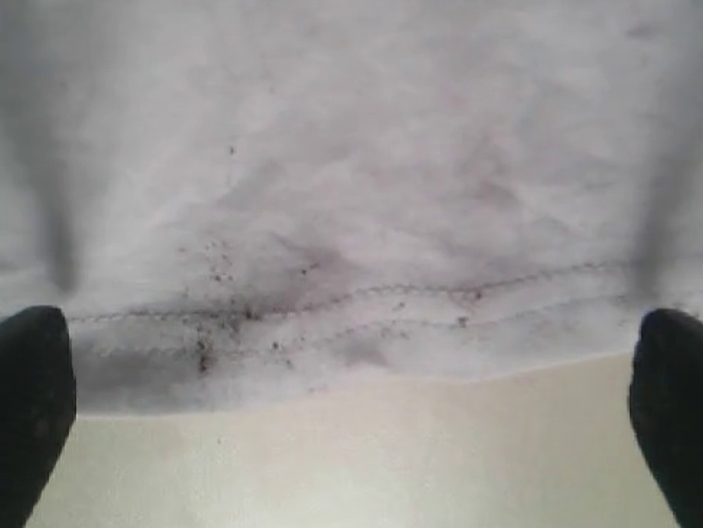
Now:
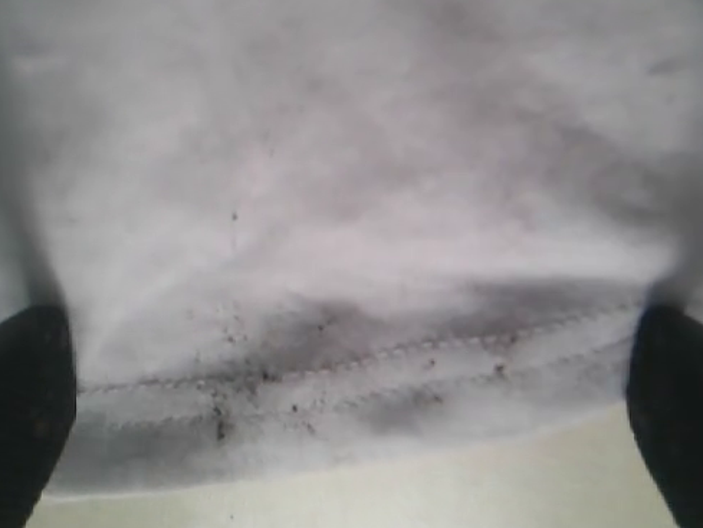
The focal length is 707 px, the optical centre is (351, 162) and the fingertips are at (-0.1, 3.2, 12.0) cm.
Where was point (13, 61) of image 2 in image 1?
out of view
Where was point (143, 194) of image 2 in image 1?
[147, 128]
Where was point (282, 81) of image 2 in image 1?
[284, 24]
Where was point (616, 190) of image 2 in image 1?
[588, 147]
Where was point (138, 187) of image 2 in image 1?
[144, 120]
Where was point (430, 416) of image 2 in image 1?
[397, 350]
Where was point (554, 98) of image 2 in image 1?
[537, 55]
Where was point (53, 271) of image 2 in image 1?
[58, 201]
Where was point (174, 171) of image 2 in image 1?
[177, 106]
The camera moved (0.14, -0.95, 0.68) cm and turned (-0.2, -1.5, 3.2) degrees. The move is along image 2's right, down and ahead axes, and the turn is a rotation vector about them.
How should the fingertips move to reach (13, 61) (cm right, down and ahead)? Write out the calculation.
Same point in image 1: out of view, so can't triangulate
Depth: about 10.4 cm
Right of the camera = (x - centre x) * depth / focal length = (13 - 351) * 10.4 / 707 = -5.0 cm
Down from the camera = (y - centre y) * depth / focal length = (61 - 162) * 10.4 / 707 = -1.5 cm
From the fingertips = (right, down, depth) - fingertips = (-5.0, -1.5, 10.4) - (-0.1, 3.2, 12.0) = (-4.9, -4.7, -1.6) cm
Would closing now pinch that exact spot? no
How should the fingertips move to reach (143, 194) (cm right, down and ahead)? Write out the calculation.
Same point in image 1: (147, 128)
Lens distortion: small
Corrected for the turn = (147, 128) rotated by (0.2, 1.5, -3.2) degrees = (165, 137)
Disparity in y = 137 - 194 = -57 px
Pixels from centre = 137 - 162 = -25 px
Depth = (focal length * move down - pixels from centre * move ahead) / disparity = (707 * (-0.95) - (-25) * 0.68) / (-57) = (-671.65 - (-17)) / (-57) = -654.65 / (-57) = 11.5 cm
Right of the camera = (x - centre x) * depth / focal length = (143 - 351) * 11.5 / 707 = -3.4 cm
Down from the camera = (y - centre y) * depth / focal length = (194 - 162) * 11.5 / 707 = 0.5 cm
From the fingertips = (right, down, depth) - fingertips = (-3.4, 0.5, 11.5) - (-0.1, 3.2, 12.0) = (-3.3, -2.7, -0.5) cm
Would closing now pinch that exact spot? no
